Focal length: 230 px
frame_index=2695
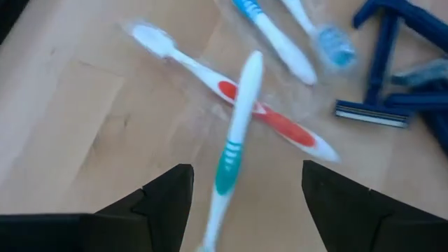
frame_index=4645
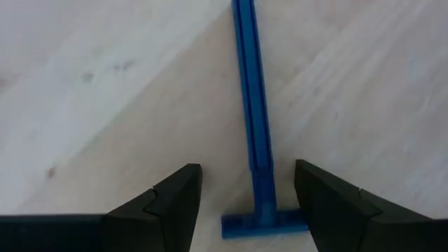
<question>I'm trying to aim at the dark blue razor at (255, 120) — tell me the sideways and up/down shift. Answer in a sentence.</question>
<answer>To point right at the dark blue razor at (255, 120), I need to shift 3 mm to the right and 24 mm up.</answer>
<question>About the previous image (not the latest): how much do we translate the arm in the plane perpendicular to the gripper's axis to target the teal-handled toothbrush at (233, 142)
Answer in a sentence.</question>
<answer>The horizontal and vertical correction to target the teal-handled toothbrush at (233, 142) is 6 mm to the left and 0 mm up.</answer>
